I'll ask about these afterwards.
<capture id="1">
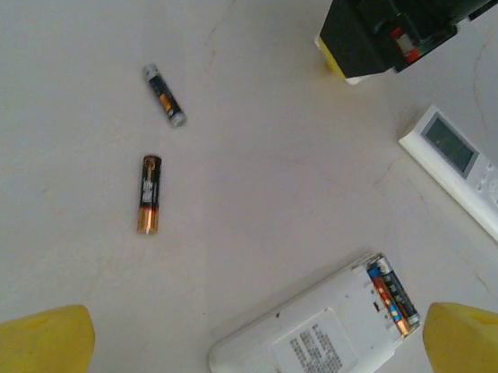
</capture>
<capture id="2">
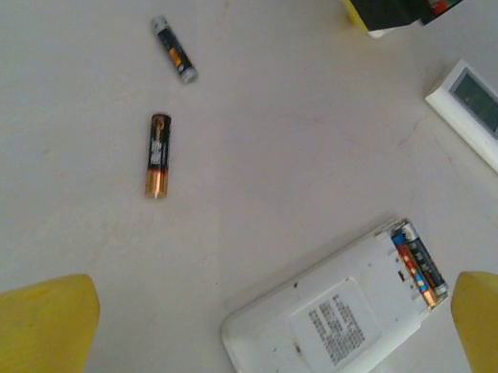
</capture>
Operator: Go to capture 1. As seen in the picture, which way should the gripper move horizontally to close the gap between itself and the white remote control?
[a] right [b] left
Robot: a
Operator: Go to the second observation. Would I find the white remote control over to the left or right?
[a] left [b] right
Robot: b
